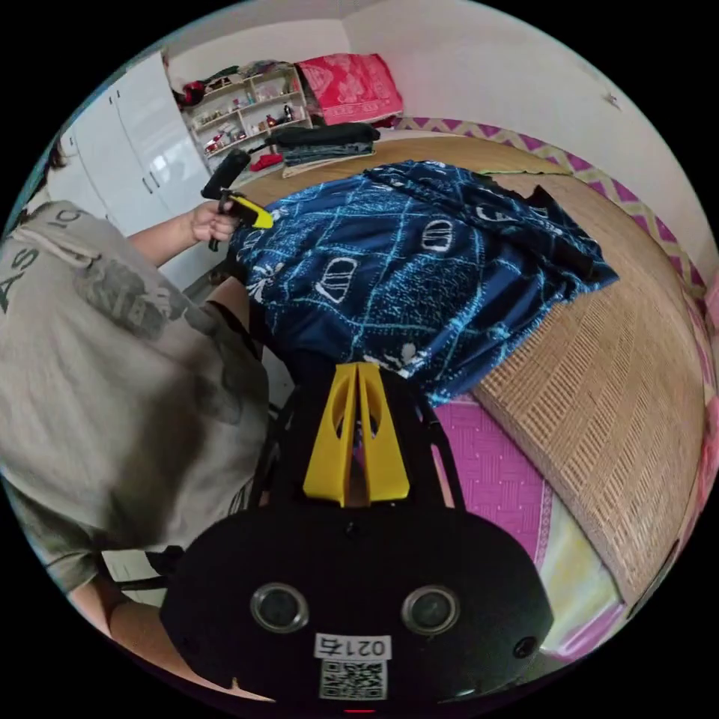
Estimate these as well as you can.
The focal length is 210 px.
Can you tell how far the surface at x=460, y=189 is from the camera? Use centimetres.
That's 35.6 centimetres.
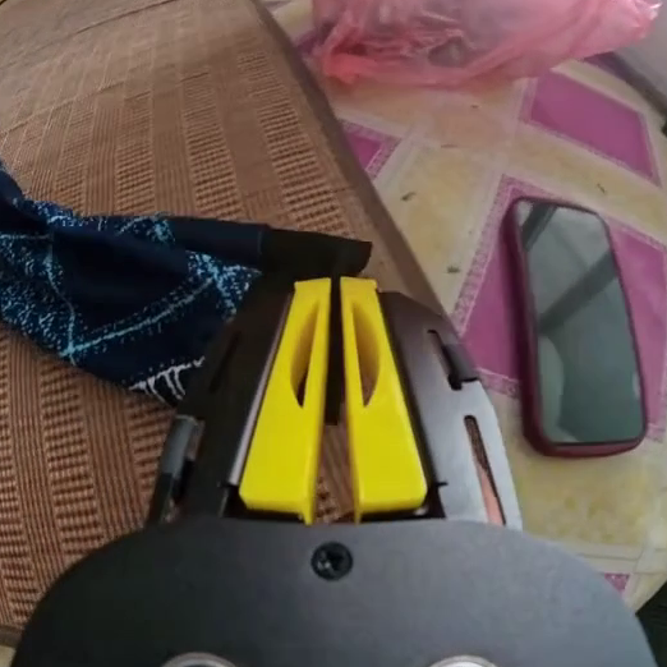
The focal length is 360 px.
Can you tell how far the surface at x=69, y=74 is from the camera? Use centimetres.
That's 37.5 centimetres.
